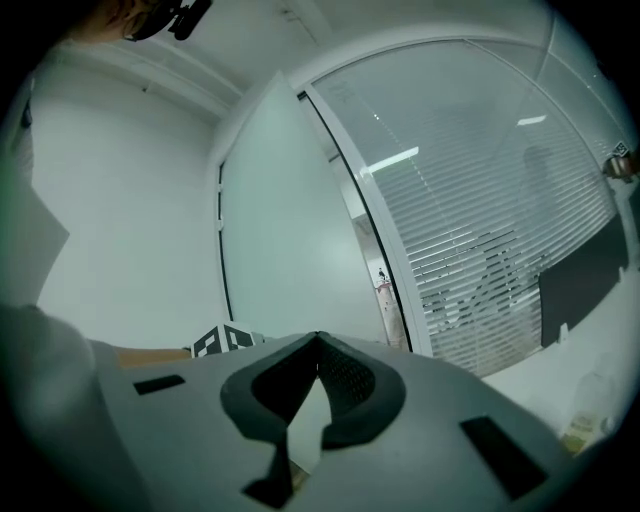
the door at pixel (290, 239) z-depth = 63.6 cm
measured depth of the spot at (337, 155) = 55.8 cm
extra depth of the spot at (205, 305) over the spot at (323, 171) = 31.0 cm
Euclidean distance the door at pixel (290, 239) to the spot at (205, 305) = 84.7 cm
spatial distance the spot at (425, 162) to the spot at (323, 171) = 38.9 cm
